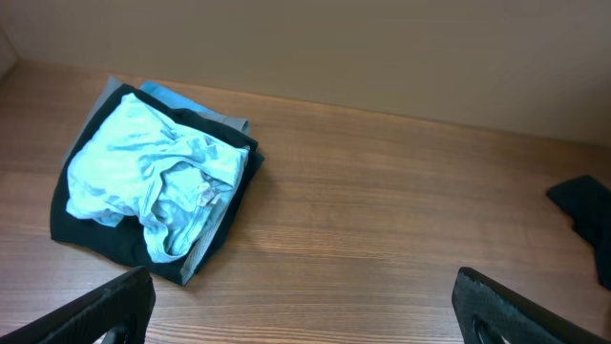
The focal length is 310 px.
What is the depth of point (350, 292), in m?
0.52
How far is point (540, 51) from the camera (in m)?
0.63
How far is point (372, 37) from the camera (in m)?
0.60
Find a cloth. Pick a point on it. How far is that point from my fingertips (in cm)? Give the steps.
Where the fingertips would meet: at (303, 282), depth: about 9.5 cm
Cloth: at (154, 171), depth: about 40.2 cm
Ahead = object depth - fingertip depth = 40.2 - 9.5 = 30.7 cm
Right of the fingertips: about -19.7 cm
Down from the fingertips: about -3.6 cm
Distance = sqrt(ahead^2 + right^2 + down^2) = sqrt(30.7^2 + (-19.7)^2 + (-3.6)^2) = 36.7 cm
